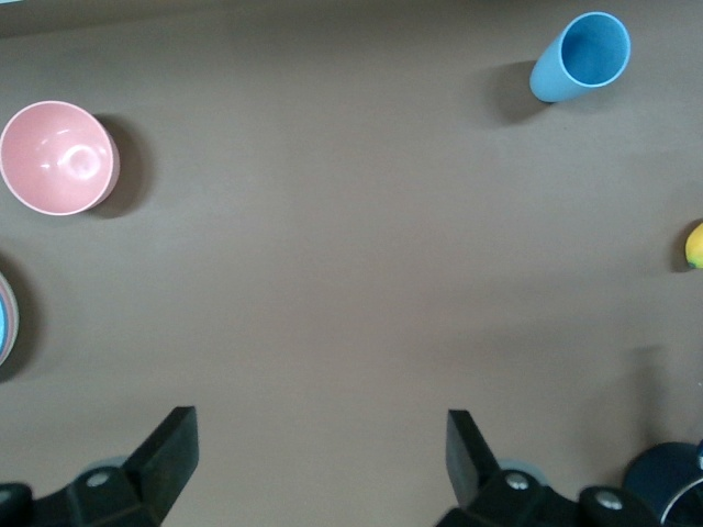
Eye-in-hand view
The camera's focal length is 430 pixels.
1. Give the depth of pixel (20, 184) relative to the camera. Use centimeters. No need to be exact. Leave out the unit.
52
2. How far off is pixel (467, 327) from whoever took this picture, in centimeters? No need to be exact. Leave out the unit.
58
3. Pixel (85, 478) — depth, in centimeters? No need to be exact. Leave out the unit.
10
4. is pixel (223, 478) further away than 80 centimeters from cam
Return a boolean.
False
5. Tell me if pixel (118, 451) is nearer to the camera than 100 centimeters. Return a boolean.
True
